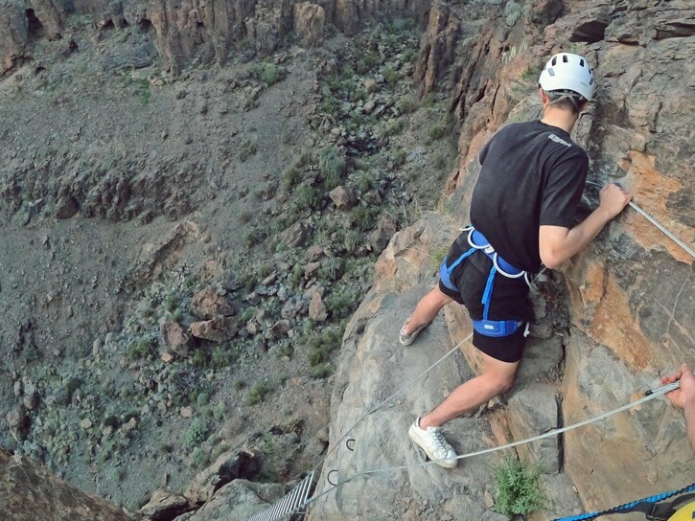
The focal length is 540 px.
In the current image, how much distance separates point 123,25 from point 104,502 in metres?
20.4

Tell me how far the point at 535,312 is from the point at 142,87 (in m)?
18.7

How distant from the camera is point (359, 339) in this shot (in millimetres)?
6836

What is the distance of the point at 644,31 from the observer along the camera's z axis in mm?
3916

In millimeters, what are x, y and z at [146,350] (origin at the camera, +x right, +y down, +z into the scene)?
(-5031, 2239, 13353)

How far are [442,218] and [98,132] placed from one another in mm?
15762

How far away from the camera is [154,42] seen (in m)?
20.1

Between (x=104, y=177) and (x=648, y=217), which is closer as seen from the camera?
(x=648, y=217)

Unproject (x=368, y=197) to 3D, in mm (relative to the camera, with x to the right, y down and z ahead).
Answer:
(573, -1710, 14613)

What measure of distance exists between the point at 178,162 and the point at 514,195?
50.8 ft

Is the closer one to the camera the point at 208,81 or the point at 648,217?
the point at 648,217

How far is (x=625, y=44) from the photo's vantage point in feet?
13.5

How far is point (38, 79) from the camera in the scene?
67.0ft

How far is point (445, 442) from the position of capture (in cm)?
420

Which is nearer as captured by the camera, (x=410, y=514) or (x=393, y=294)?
(x=410, y=514)

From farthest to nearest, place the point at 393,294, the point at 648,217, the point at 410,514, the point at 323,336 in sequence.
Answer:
the point at 323,336 > the point at 393,294 > the point at 410,514 > the point at 648,217

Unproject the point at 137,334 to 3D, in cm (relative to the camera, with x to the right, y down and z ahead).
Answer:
(-558, 198, 1421)

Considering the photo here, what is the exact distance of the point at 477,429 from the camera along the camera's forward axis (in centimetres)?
434

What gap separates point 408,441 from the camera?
15.0 ft

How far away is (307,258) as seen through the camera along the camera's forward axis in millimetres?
13729

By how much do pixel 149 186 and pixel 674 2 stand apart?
1564 cm

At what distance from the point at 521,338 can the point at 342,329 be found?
8087 mm

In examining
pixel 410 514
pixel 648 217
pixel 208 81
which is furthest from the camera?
pixel 208 81
